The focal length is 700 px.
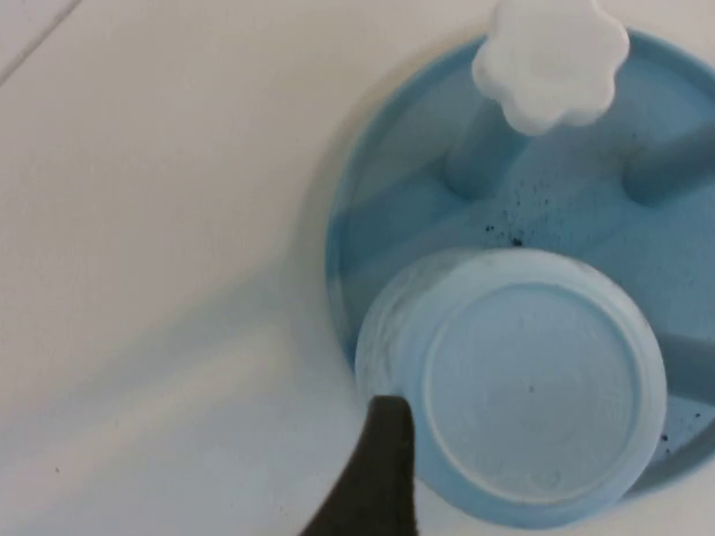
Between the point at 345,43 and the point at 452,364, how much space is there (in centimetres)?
19.1

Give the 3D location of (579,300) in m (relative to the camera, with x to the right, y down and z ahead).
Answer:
(0.046, 0.007, 0.146)

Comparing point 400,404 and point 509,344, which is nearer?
point 400,404

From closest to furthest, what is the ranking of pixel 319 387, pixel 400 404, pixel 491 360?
pixel 400 404 < pixel 491 360 < pixel 319 387

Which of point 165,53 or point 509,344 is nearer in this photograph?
point 509,344

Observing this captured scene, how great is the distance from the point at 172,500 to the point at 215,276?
0.09 meters

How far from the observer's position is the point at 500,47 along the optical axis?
0.15 m

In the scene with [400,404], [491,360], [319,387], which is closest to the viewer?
[400,404]

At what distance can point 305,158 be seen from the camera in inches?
11.55

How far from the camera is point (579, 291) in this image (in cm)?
14.6

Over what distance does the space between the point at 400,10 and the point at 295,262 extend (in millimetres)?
115

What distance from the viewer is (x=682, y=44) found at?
0.30 metres

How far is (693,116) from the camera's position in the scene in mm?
290

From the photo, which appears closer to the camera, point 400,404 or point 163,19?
point 400,404

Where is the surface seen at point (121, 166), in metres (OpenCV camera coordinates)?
(-0.099, -0.043, 0.296)

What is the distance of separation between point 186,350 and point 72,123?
108mm

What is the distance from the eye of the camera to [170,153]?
0.29m

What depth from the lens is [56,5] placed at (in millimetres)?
295

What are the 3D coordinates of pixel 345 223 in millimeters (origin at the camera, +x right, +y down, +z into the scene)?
(-5, -18, 285)

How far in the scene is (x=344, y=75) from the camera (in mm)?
295

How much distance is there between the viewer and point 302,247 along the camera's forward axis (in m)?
0.29

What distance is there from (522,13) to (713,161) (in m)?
0.11

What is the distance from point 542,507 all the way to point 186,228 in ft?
0.65
